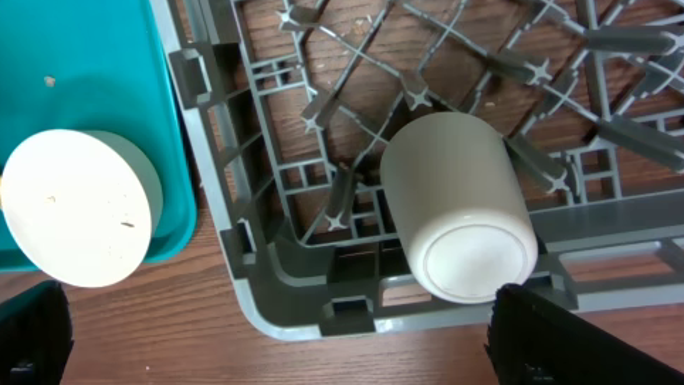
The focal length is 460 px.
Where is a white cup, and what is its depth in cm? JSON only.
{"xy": [450, 183], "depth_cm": 21.3}
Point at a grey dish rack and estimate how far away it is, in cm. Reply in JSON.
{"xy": [312, 280], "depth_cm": 28.4}
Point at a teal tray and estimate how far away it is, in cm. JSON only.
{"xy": [63, 27], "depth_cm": 34.3}
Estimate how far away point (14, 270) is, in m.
0.40
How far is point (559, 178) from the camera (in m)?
0.20
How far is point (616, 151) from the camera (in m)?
0.28
